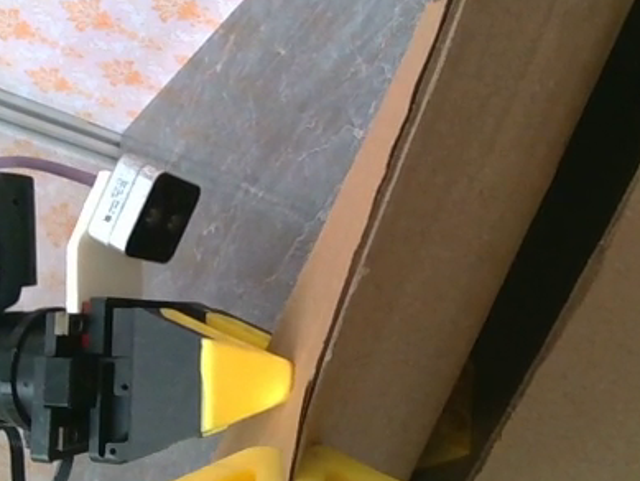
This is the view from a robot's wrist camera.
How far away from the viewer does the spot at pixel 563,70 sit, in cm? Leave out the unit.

11.0

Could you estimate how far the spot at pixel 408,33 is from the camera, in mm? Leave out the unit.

337

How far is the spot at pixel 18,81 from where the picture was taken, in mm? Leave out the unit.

740

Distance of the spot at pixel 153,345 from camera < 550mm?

yes

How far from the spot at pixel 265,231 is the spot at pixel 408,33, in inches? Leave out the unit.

5.8

